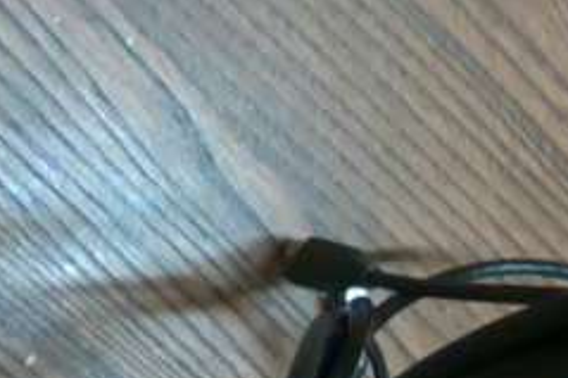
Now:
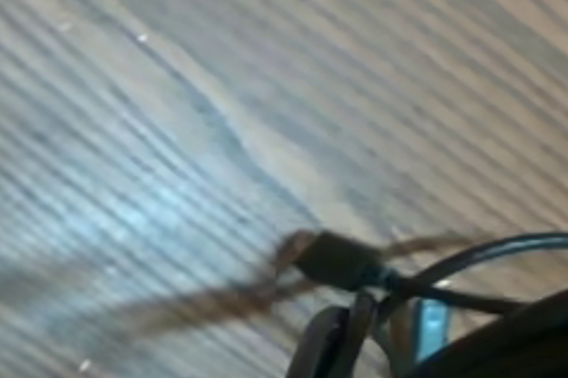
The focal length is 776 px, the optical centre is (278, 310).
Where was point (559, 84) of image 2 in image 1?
[522, 142]
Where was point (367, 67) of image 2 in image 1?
[344, 101]
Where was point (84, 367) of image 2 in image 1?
[29, 361]
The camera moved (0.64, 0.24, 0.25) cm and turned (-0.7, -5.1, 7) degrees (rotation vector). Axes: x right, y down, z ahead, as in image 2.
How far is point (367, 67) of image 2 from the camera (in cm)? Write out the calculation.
Same point in image 1: (344, 101)
Lens distortion: small
Corrected for the turn = (344, 101) rotated by (0.7, 5.1, -7) degrees = (387, 78)
Disparity in x = 387 − 367 = 20 px
Pixels from centre = 387 − 278 = 109 px
Depth = (focal length × move right − pixels from centre × move ahead) ÷ disparity = (776 × 0.64 − 109 × 0.25) ÷ 20 = (496.64 − 27.25) ÷ 20 = 469.39 ÷ 20 = 23.5 cm
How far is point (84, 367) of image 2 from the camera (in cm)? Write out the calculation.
Same point in image 1: (29, 361)
Lens distortion: small
Corrected for the turn = (29, 361) rotated by (0.7, 5.1, -7) degrees = (111, 375)
Disparity in x = 111 − 84 = 27 px
Pixels from centre = 111 − 278 = -167 px
Depth = (focal length × move right − pixels from centre × move ahead) ÷ disparity = (776 × 0.64 − (-167) × 0.25) ÷ 27 = (496.64 − (-41.75)) ÷ 27 = 538.39 ÷ 27 = 19.9 cm
